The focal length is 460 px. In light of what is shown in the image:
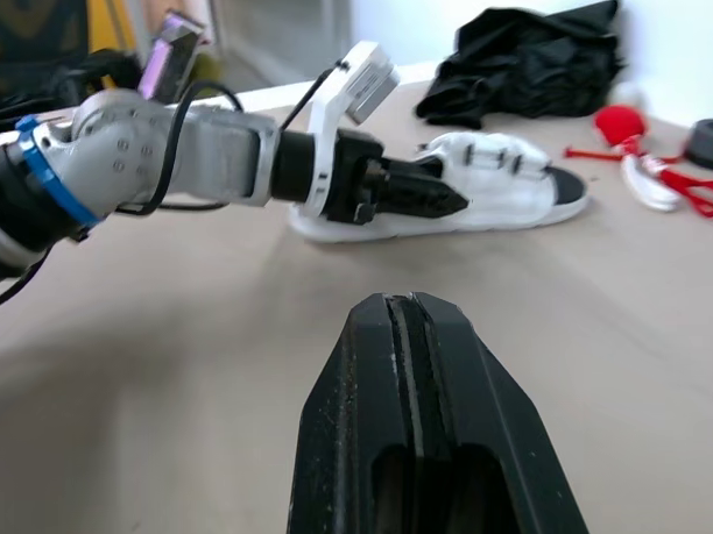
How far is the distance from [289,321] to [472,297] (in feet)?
0.40

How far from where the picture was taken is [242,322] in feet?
0.98

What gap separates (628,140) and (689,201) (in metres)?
0.12

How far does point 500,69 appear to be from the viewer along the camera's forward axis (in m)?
0.59

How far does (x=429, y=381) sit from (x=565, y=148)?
0.52 meters

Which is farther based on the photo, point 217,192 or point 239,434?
point 217,192

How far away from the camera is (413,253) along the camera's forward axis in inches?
13.81

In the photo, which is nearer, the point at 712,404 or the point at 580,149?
the point at 712,404

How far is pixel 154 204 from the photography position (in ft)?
0.88

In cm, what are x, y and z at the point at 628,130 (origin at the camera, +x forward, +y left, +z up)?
(49.7, -30.0, 15.0)

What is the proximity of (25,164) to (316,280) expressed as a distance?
0.596ft

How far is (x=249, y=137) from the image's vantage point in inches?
10.86

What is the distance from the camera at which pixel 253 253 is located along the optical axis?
359mm

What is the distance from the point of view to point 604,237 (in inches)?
14.03

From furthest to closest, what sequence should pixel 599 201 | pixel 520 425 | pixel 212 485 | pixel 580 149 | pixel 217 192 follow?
pixel 580 149
pixel 599 201
pixel 217 192
pixel 212 485
pixel 520 425

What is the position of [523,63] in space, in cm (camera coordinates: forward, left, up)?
(58.5, -21.6, 26.4)

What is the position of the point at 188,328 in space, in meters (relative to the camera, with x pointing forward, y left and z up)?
(0.295, 0.108, -0.040)

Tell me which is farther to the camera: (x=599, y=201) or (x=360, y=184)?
(x=599, y=201)

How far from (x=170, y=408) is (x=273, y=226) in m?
0.18

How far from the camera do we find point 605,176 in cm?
44.5

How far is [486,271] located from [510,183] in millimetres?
81

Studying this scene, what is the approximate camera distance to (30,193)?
24.2cm

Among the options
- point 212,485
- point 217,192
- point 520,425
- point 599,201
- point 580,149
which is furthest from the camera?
point 580,149
